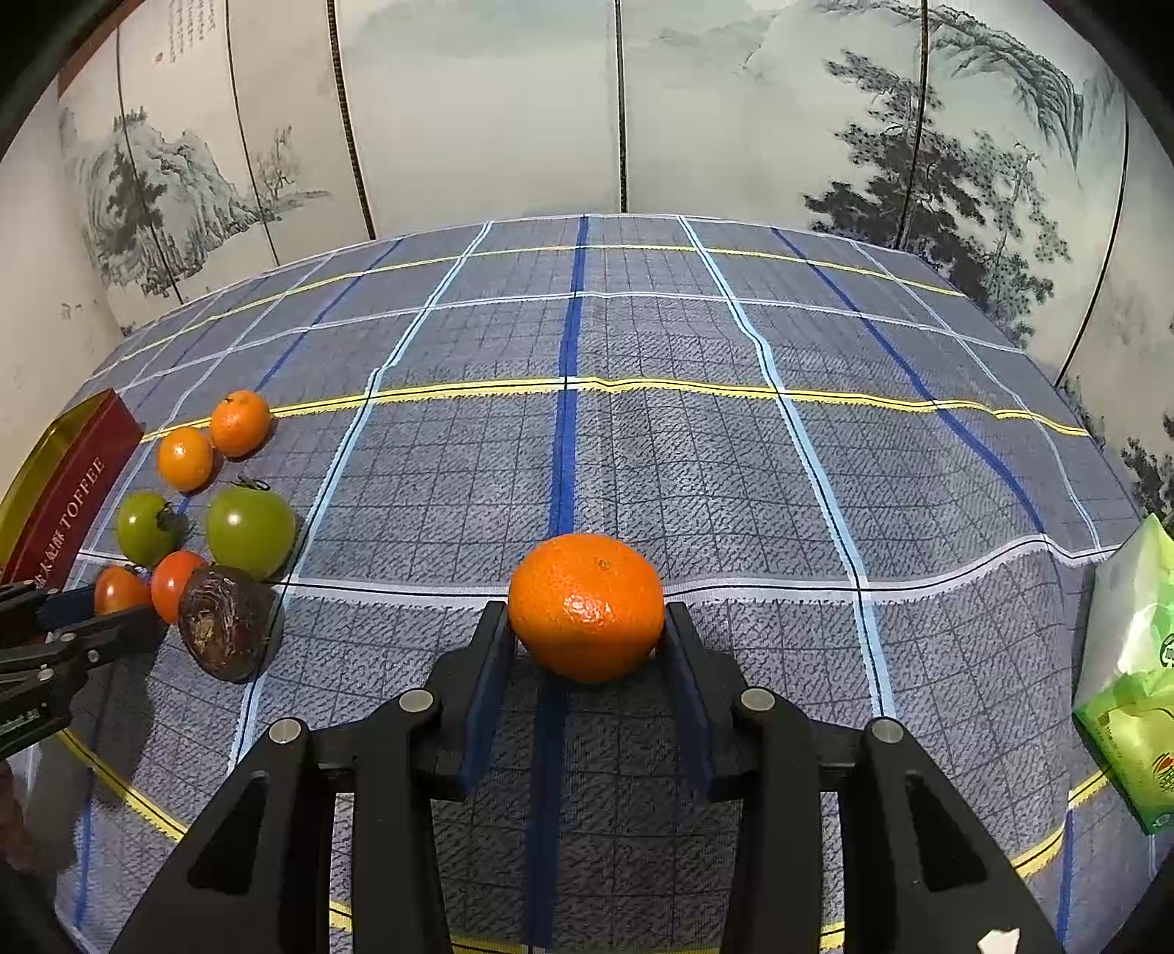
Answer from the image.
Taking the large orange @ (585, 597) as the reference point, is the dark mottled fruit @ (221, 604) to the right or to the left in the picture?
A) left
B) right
A)
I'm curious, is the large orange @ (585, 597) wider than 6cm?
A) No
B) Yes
A)
